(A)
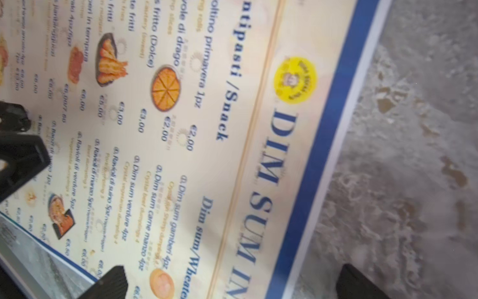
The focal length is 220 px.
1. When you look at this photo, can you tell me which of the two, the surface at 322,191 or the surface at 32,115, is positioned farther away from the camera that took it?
surface at 32,115
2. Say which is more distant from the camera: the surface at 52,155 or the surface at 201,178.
surface at 52,155
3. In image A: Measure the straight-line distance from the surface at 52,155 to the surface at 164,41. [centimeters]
12.7
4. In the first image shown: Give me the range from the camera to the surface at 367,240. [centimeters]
9.5
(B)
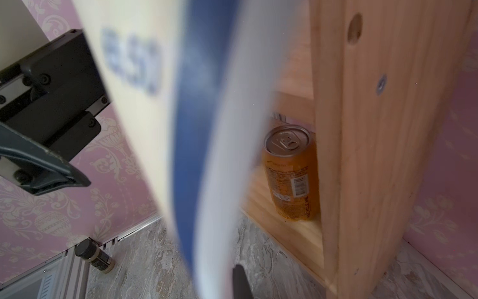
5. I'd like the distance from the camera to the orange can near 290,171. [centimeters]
23.9
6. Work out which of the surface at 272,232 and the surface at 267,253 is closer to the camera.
surface at 272,232
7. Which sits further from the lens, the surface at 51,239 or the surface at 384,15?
surface at 51,239
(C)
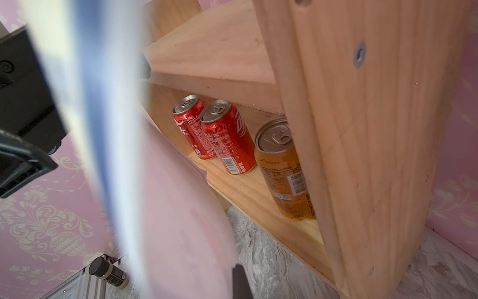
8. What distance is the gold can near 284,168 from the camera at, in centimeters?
22.0
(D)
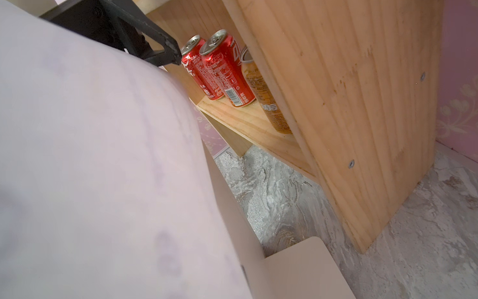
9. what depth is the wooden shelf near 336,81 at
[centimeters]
18.6
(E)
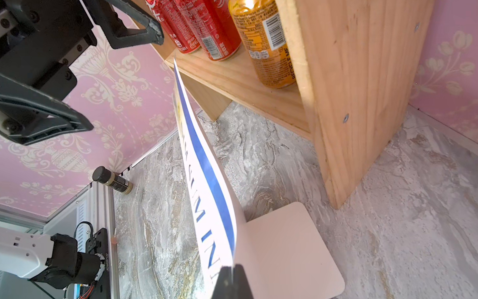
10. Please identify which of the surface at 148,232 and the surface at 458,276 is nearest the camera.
surface at 458,276
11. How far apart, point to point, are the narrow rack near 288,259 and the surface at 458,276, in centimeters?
22.1
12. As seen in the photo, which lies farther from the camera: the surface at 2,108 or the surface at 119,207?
surface at 119,207
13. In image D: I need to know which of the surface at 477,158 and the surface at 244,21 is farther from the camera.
surface at 477,158
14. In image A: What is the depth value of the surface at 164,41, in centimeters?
12.0
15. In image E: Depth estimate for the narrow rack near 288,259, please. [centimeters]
37.9
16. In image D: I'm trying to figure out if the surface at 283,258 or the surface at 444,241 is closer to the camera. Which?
surface at 444,241
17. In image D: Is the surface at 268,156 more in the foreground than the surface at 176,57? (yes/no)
No.
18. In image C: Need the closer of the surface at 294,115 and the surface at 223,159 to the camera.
surface at 294,115
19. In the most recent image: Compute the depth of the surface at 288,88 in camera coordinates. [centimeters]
27.8
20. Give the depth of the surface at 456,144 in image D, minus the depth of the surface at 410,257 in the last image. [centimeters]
6.8
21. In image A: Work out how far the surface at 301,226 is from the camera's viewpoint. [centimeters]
10.4
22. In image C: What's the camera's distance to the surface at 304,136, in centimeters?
9.9
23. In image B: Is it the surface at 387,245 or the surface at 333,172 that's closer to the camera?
surface at 333,172
